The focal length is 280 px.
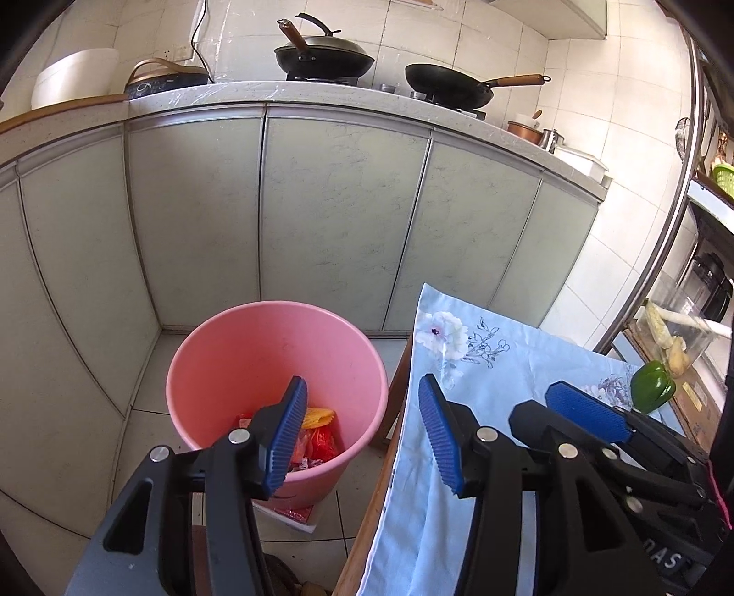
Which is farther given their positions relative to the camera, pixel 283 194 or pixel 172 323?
pixel 172 323

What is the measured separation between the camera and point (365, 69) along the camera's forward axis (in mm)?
658

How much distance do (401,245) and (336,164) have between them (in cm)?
28.8

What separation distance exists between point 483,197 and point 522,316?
1.976 ft

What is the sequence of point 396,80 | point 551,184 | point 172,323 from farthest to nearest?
point 396,80
point 172,323
point 551,184

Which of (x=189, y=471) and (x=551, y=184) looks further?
(x=551, y=184)

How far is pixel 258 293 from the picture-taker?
78.3 centimetres

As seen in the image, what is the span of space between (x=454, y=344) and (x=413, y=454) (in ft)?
0.554

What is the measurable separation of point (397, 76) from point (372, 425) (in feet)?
4.116

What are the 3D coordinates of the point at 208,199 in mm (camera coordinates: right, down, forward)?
(-384, -275, 580)

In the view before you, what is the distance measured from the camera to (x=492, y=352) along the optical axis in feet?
1.146

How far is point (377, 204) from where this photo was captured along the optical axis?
0.680 m

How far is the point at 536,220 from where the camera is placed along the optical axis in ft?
2.543

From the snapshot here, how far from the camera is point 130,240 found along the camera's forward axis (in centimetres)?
54.8

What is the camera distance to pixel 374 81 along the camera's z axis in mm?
872

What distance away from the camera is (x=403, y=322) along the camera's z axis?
3.153 ft

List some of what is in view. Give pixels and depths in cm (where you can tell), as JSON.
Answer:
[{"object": "green pepper", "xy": [652, 392]}, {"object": "pink bin", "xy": [239, 367], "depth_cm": 34.5}]

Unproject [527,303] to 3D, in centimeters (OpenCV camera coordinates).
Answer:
(66.7, -3.5, 102.6)
